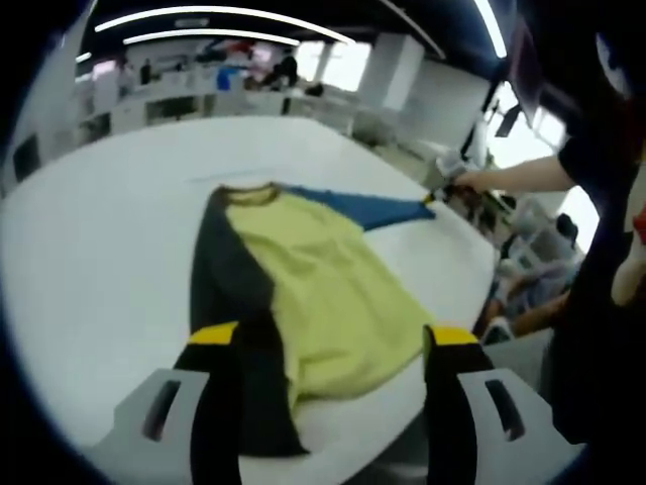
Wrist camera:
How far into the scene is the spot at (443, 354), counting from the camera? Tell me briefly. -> Maybe 3.1 inches.
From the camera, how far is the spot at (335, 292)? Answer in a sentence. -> The camera is 11.4 inches from the spot at (335, 292).
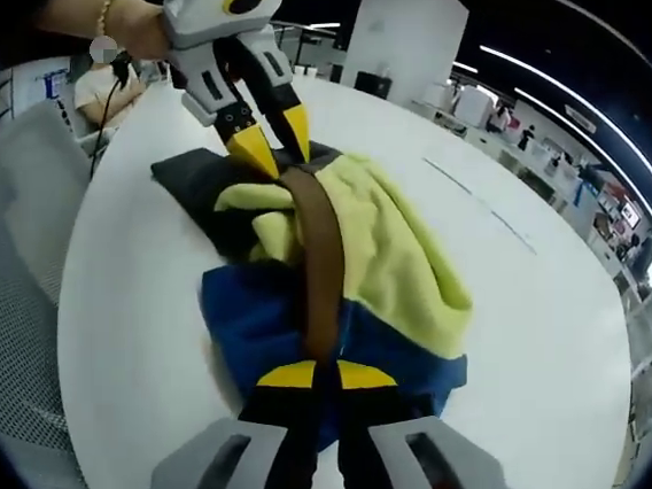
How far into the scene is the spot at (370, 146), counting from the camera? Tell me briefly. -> Maybe 16.6 inches.
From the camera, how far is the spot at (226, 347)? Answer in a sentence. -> The camera is 4.0 inches from the spot at (226, 347).
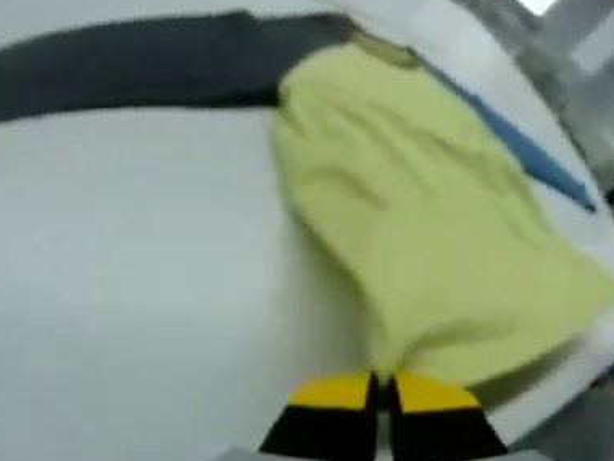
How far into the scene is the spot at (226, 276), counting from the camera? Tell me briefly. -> Maybe 6.8 inches.
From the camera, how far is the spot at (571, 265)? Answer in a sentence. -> The camera is 9.8 inches from the spot at (571, 265).
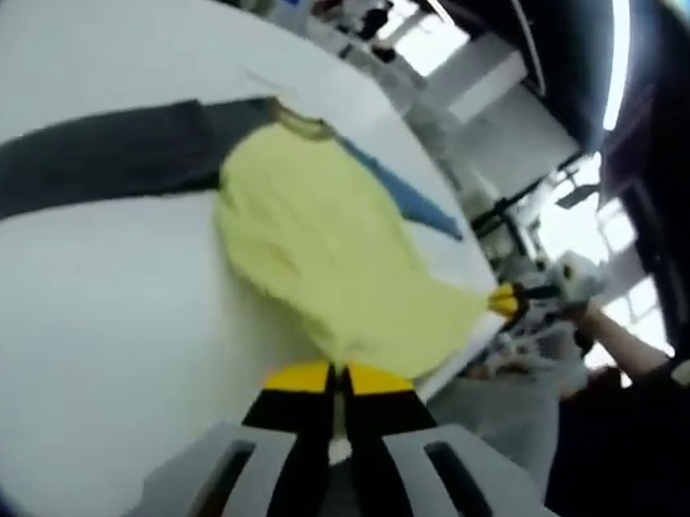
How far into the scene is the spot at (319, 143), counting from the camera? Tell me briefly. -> Maybe 16.1 inches.
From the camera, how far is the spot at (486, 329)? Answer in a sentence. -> The camera is 20.7 inches from the spot at (486, 329).
